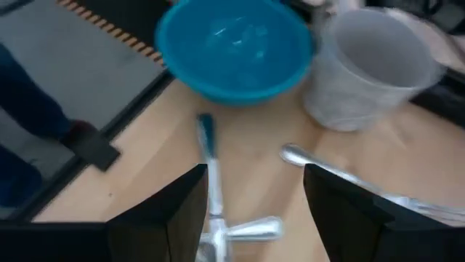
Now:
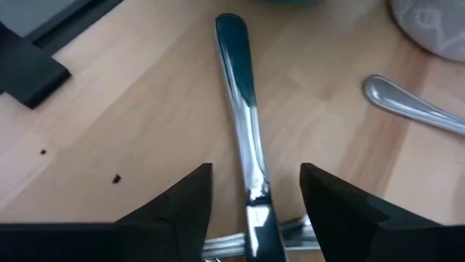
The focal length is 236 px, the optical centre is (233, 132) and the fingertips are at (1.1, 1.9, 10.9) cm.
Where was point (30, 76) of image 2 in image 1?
[102, 155]
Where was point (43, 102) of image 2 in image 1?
[108, 168]
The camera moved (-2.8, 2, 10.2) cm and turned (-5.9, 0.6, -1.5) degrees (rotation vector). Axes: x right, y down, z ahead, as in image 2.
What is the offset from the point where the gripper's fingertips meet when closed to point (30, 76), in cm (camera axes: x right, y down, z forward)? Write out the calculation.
Match in image 1: (102, 155)
Lens distortion: small
With the camera's turn undone = (102, 155) rotated by (5.9, -0.6, 1.5) degrees = (99, 127)
Parallax in x = 99 − 30 = 69 px
Pixels from centre = 99 − 233 = -134 px
Depth = (focal length × move right − pixels from centre × move ahead) ÷ parallax = (236 × (-2.8) − (-134) × 10.2) ÷ 69 = (-660.8 − (-1366.8)) ÷ 69 = 706 ÷ 69 = 10.2 cm
Right of the camera = (x − centre x) × depth ÷ focal length = (30 − 233) × 10.2 ÷ 236 = -8.8 cm
Down from the camera = (y − centre y) × depth ÷ focal length = (76 − 132) × 10.2 ÷ 236 = -2.4 cm
Offset = (right, down, depth) − fingertips = (-8.8, -2.4, 10.2) − (1.1, 1.9, 10.9) = (-9.9, -4.3, -0.7) cm
Between the fingers? no
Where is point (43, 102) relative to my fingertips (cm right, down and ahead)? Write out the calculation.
Match in image 1: (108, 168)
Lens distortion: small
With the camera's turn undone = (108, 168) rotated by (5.9, -0.6, 1.5) degrees = (105, 140)
Parallax in x = 105 − 43 = 62 px
Pixels from centre = 105 − 233 = -128 px
Depth = (focal length × move right − pixels from centre × move ahead) ÷ parallax = (236 × (-2.8) − (-128) × 10.2) ÷ 62 = (-660.8 − (-1305.6)) ÷ 62 = 644.8 ÷ 62 = 10.4 cm
Right of the camera ≈ -8.5 cm
Down from the camera ≈ -1.4 cm
Offset = (right, down, depth) − fingertips = (-8.5, -1.4, 10.4) − (1.1, 1.9, 10.9) = (-9.6, -3.3, -0.5) cm
Between the fingers? no
